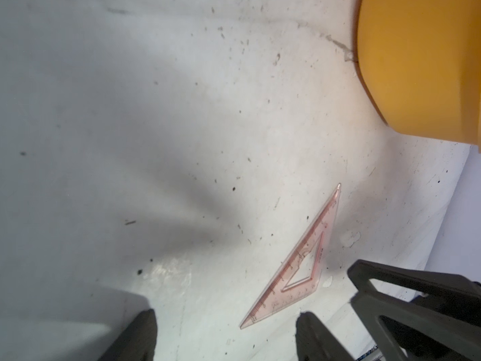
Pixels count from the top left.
1. Along the direction of approach, how far does the triangle ruler at column 282, row 293 lie ahead of the tips?
The triangle ruler at column 282, row 293 is 53 mm ahead.
2. Determine if the triangle ruler at column 282, row 293 is positioned left of the end effector.
no
